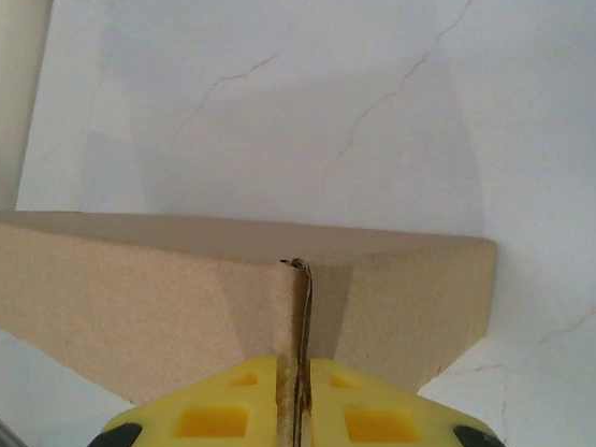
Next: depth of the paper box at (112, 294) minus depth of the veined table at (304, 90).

-17.7 cm

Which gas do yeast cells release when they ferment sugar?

Carbon dioxide

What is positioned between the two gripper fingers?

A cardboard corner edge

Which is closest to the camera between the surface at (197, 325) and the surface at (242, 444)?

The surface at (242, 444)

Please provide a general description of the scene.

A brown cardboard object, resembling a box, rests on a pale, marble-patterned surface. Two yellow gripper fingers are positioned on either side of one of its upright edges. Soft shadows fall across the surface behind it.

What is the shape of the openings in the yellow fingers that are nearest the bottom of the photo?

The openings are roughly rectangular.

